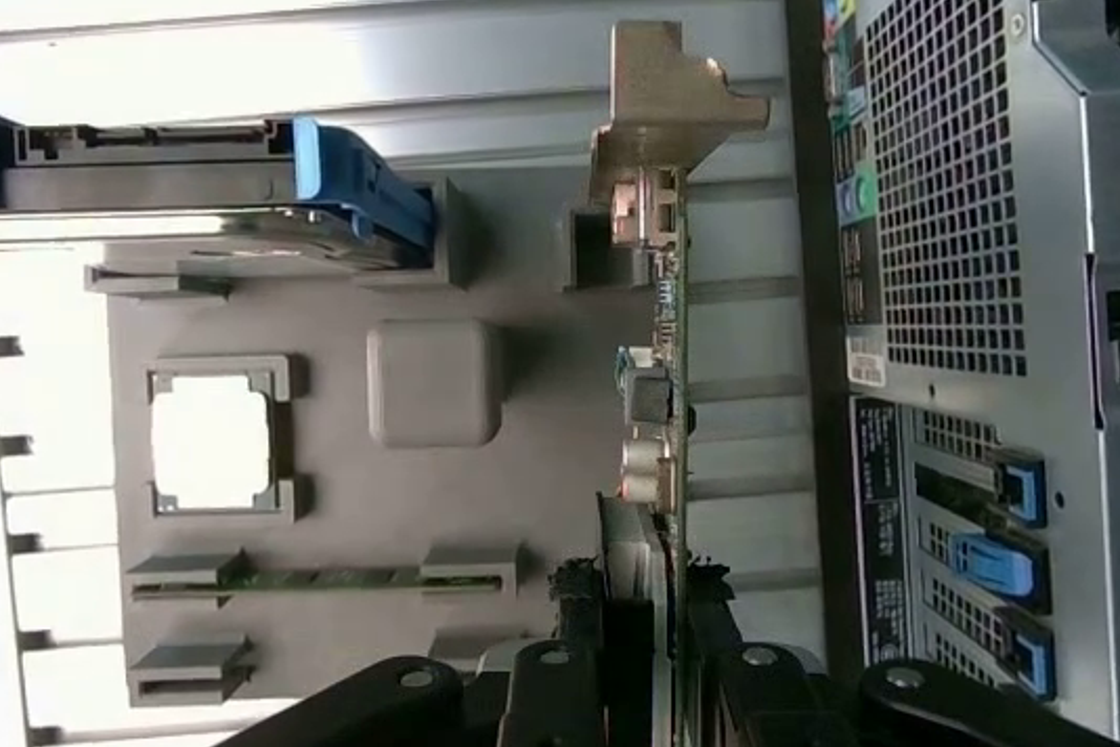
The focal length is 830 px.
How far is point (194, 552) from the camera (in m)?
0.321
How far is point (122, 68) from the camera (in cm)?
32.8
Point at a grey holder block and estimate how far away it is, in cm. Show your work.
Position in the image: (191, 670)
Endpoints: (187, 643), (193, 704)
Span in the image = sqrt((193 - 187)**2 + (704 - 643)**2) = 61 px
Physical span ~ 2.4 cm
Depth = focal length * physical span / span in the image = 830 * 2.4 / 61 = 32.7 cm
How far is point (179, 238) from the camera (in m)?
0.181
